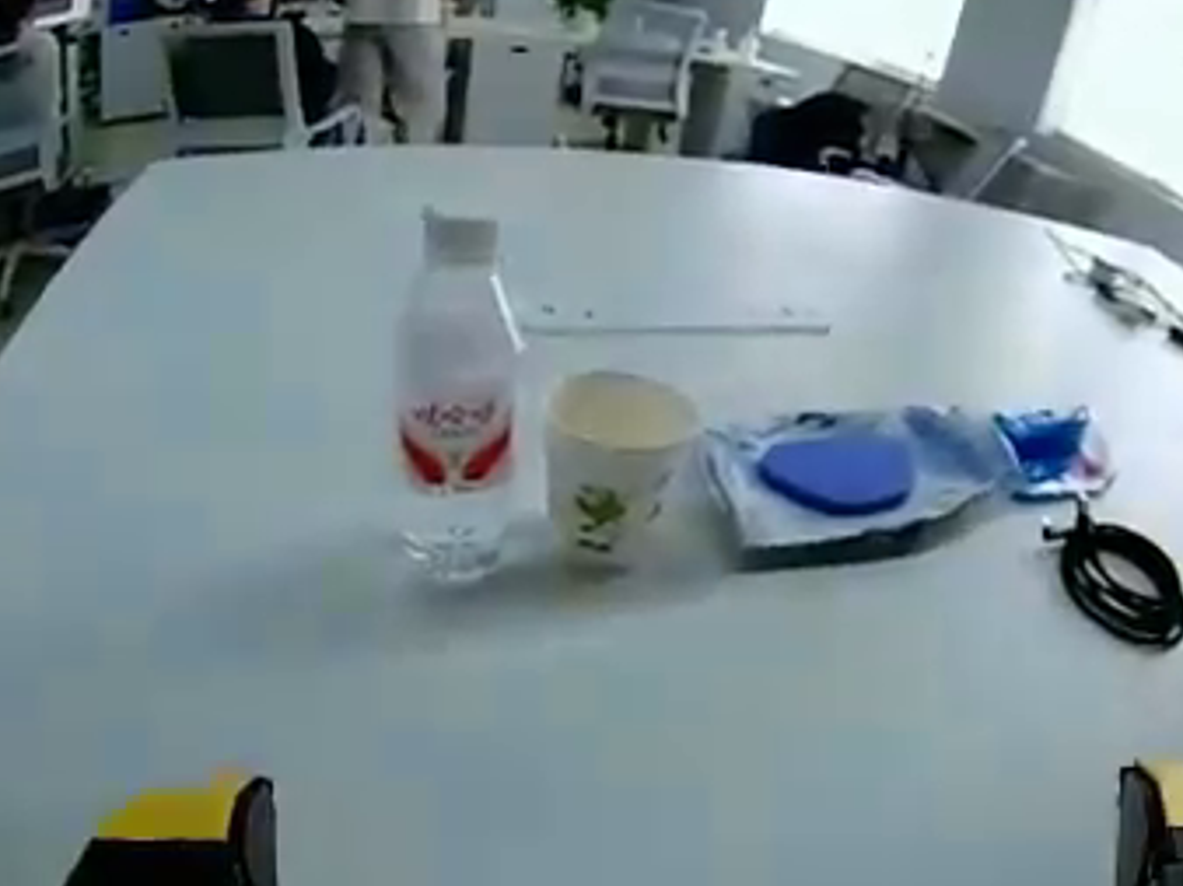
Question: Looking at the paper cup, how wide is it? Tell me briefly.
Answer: Probably around 66 millimetres.

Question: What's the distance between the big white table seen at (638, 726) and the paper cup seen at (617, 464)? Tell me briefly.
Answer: Around 116 millimetres.

